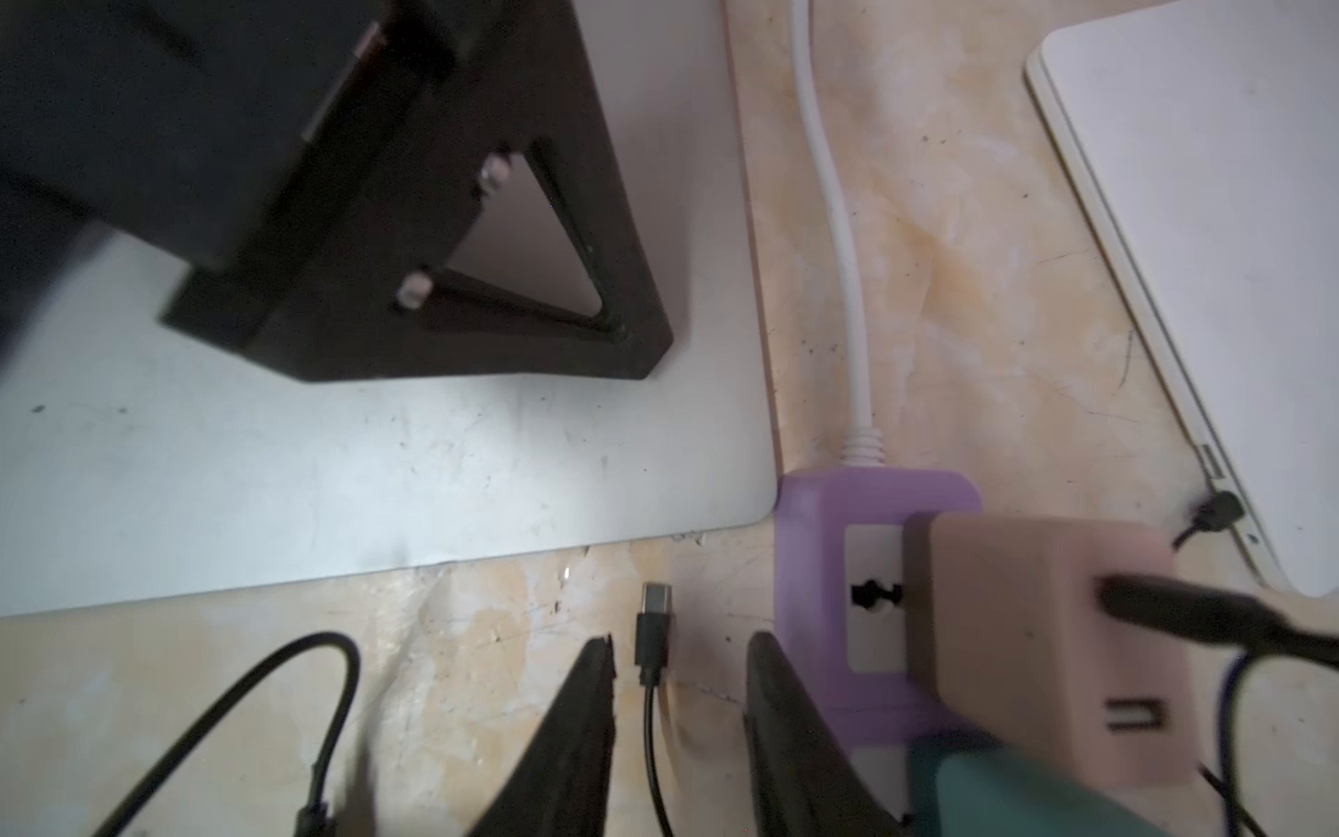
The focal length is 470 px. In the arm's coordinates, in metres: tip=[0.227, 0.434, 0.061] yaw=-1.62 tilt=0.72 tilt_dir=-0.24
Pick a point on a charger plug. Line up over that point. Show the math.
Charger plug: pixel (653, 604)
Going straight down, the gripper lands at: (654, 638)
Error right in the image ≈ 0.001 m
Error up in the image ≈ 0.007 m
Image right, in the arm's axes = (cos(yaw), sin(yaw)) = (cos(-1.62), sin(-1.62)) = (-0.049, -0.999)
Image up, in the arm's axes = (-sin(yaw), cos(yaw)) = (0.999, -0.049)
Move = error right * image right + error up * image up = 0.001 * (-0.049, -0.999) + 0.007 * (0.999, -0.049) = (0.007, -0.001) m
Goal = tip + move = (0.227, 0.434) + (0.007, -0.001) = (0.234, 0.433) m
Length of the move = sqrt(0.007^2 + (-0.001)^2) = 0.007 m
Already lined up (within 0.02 m)? 0.007 < 0.02, so yes
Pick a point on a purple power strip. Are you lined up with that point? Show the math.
Purple power strip: pixel (803, 551)
Going straight down, the gripper lands at: (654, 638)
Error right in the image ≈ 0.039 m
Error up in the image ≈ 0.023 m
Image right, in the arm's axes = (cos(yaw), sin(yaw)) = (cos(-1.62), sin(-1.62)) = (-0.049, -0.999)
Image up, in the arm's axes = (-sin(yaw), cos(yaw)) = (0.999, -0.049)
Move = error right * image right + error up * image up = 0.039 * (-0.049, -0.999) + 0.023 * (0.999, -0.049) = (0.021, -0.040) m
Goal = tip + move = (0.227, 0.434) + (0.021, -0.040) = (0.248, 0.394) m
Length of the move = sqrt(0.021^2 + (-0.040)^2) = 0.045 m
Lined up (within 0.02 m)? 0.045 >= 0.02, so no
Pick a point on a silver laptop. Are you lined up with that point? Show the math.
Silver laptop: pixel (363, 469)
Going straight down, the gripper lands at: (654, 638)
Error right in the image ≈ -0.080 m
Error up in the image ≈ 0.041 m
Image right, in the arm's axes = (cos(yaw), sin(yaw)) = (cos(-1.62), sin(-1.62)) = (-0.049, -0.999)
Image up, in the arm's axes = (-sin(yaw), cos(yaw)) = (0.999, -0.049)
Move = error right * image right + error up * image up = -0.080 * (-0.049, -0.999) + 0.041 * (0.999, -0.049) = (0.045, 0.078) m
Goal = tip + move = (0.227, 0.434) + (0.045, 0.078) = (0.272, 0.512) m
Length of the move = sqrt(0.045^2 + 0.078^2) = 0.090 m
Lined up (within 0.02 m)? 0.090 >= 0.02, so no
